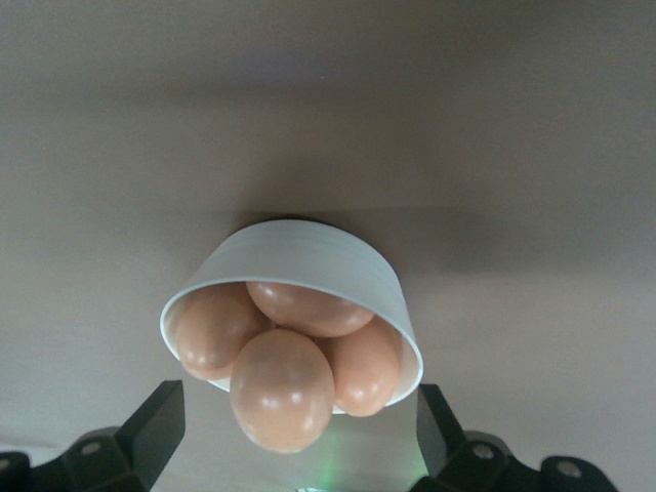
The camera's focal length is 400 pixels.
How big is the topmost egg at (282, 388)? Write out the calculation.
Physical size ~ 5.2 cm
Endpoints: (282, 329), (282, 453)
Apparent size = 453 - 329 = 124 px
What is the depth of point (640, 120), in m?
0.129
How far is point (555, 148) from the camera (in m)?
0.140
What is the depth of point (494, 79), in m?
0.126
